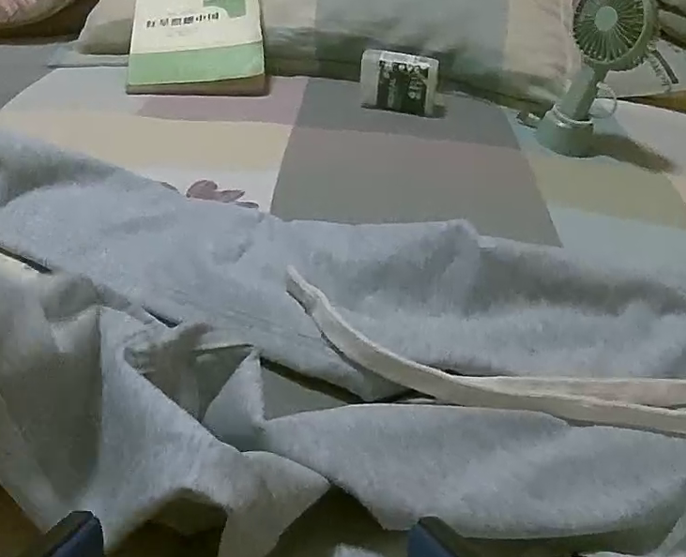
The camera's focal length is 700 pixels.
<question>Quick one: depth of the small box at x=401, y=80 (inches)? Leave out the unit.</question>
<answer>29.9</answer>
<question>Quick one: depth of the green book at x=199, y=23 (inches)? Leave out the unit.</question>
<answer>32.4</answer>
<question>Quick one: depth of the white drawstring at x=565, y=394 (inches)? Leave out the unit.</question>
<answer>13.9</answer>
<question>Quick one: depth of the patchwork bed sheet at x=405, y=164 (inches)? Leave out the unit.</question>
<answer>25.9</answer>
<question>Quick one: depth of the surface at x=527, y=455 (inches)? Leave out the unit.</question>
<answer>12.4</answer>
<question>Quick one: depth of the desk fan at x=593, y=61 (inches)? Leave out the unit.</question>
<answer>27.7</answer>
